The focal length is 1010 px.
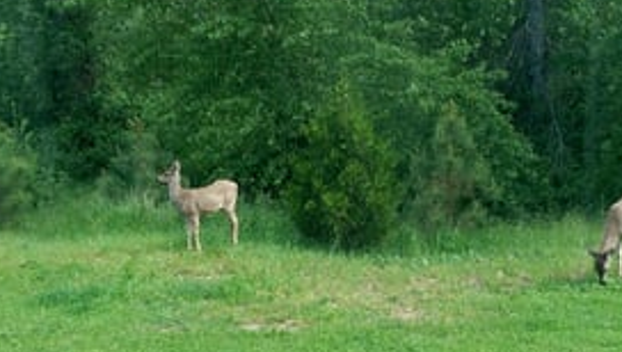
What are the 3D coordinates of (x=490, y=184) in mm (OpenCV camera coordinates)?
(2425, 109, 13591)

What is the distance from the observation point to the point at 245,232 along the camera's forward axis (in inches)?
475

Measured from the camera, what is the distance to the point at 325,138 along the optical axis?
11401 mm

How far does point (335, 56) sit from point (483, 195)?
3.21 m

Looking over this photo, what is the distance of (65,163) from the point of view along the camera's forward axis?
779 inches

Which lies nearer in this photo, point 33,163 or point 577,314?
point 577,314

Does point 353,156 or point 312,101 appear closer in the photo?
point 353,156

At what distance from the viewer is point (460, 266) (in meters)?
9.24

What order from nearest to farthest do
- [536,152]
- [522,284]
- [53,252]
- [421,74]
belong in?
[522,284] < [53,252] < [421,74] < [536,152]

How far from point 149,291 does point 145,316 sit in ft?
2.57

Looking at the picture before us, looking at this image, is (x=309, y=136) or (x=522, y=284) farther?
(x=309, y=136)

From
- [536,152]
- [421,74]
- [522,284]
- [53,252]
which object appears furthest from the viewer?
[536,152]

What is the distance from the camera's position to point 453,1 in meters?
17.0

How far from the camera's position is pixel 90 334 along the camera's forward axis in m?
7.26

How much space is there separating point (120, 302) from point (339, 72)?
7693 millimetres

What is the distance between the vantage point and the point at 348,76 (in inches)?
586

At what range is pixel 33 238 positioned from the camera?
12.8m

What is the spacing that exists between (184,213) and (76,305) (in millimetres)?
2216

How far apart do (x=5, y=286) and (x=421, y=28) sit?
30.8 ft

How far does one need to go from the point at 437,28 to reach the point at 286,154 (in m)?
3.64

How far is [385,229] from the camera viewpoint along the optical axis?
11.3 metres

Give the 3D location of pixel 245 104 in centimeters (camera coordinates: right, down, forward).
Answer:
(-96, -105, 1512)

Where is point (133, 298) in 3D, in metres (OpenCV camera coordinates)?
(-1.45, 1.01, 8.33)
